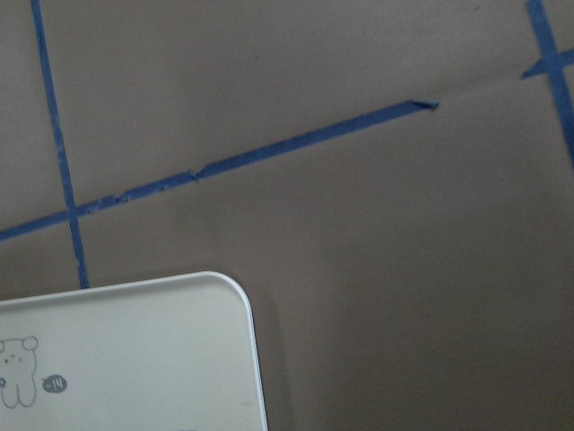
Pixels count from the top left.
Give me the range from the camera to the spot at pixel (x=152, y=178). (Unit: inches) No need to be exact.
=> 14 inches
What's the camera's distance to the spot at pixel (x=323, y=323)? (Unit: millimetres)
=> 308 millimetres
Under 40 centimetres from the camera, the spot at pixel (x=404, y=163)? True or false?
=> true
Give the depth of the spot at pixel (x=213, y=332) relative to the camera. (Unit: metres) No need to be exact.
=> 0.33 metres
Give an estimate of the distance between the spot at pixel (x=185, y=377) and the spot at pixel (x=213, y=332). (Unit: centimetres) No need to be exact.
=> 5 centimetres
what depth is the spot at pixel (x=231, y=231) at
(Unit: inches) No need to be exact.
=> 13 inches
